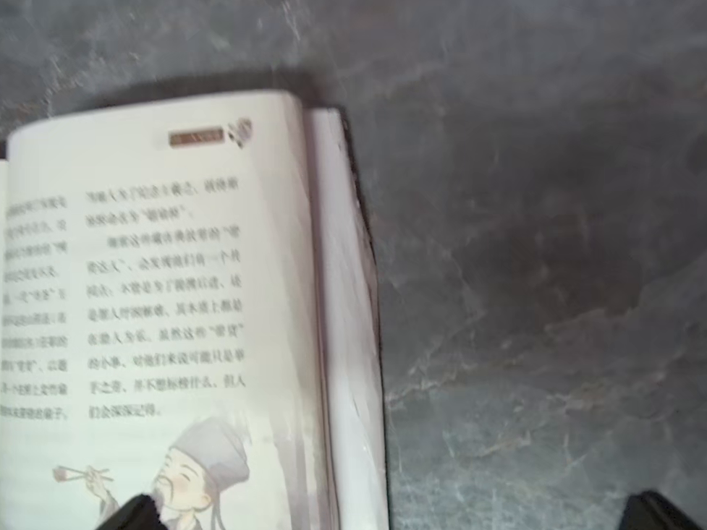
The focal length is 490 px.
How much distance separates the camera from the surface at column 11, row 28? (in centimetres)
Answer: The camera is 29.0 centimetres from the surface at column 11, row 28.
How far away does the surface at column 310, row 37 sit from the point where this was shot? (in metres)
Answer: Estimated at 0.211 metres.
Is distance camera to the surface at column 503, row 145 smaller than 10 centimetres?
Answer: No
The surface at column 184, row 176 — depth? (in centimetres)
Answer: 19.1 centimetres, roughly.
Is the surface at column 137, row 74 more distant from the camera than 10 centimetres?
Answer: Yes
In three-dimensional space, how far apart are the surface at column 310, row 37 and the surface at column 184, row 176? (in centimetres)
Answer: Roughly 7.9 centimetres.
